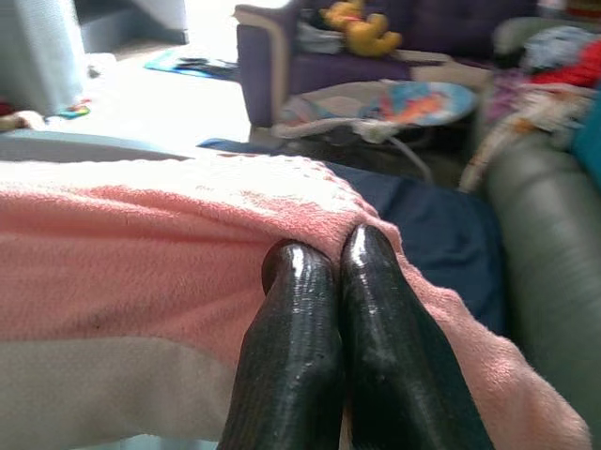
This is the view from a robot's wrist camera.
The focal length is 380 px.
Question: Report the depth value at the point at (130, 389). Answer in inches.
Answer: 4.1

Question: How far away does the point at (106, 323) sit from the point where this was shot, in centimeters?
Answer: 10.2

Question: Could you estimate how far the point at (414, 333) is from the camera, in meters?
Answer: 0.060

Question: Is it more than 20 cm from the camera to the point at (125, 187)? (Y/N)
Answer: N.

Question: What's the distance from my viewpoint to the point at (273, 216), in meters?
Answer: 0.091

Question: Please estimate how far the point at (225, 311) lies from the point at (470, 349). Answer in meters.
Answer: 0.067

